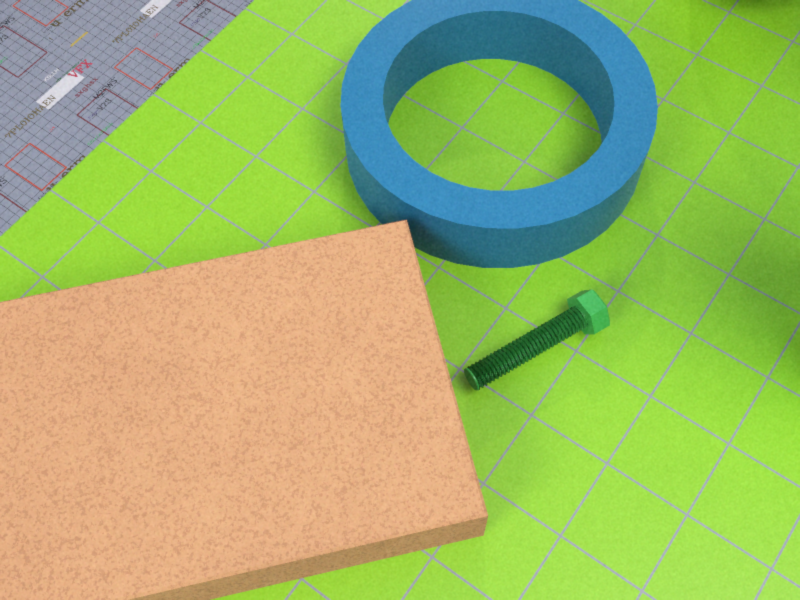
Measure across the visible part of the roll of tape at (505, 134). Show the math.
Physical size ≈ 9.9 cm
Opposite edges: (344, 134), (653, 134)
Apparent size = 653 - 344 = 309 px
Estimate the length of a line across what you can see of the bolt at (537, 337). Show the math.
Physical size ≈ 4.8 cm
Opposite edges: (465, 373), (604, 304)
Apparent size = √((604 - 465)² + (373 - 304)²) = 155 px
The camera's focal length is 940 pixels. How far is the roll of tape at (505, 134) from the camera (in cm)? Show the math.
Distance = focal length × physical size / apparent size = 940 × 9.9 / 309 = 30.1 cm
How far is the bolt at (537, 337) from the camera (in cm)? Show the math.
Distance = focal length × physical size / apparent size = 940 × 4.8 / 155 = 29.1 cm
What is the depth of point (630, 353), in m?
0.291
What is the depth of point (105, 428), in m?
0.260
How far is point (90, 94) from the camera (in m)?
1.137
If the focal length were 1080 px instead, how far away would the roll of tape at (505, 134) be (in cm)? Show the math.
Distance = focal length × physical size / apparent size = 1080 × 9.9 / 309 = 34.6 cm
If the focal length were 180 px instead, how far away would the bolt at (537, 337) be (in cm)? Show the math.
Distance = focal length × physical size / apparent size = 180 × 4.8 / 155 = 5.6 cm
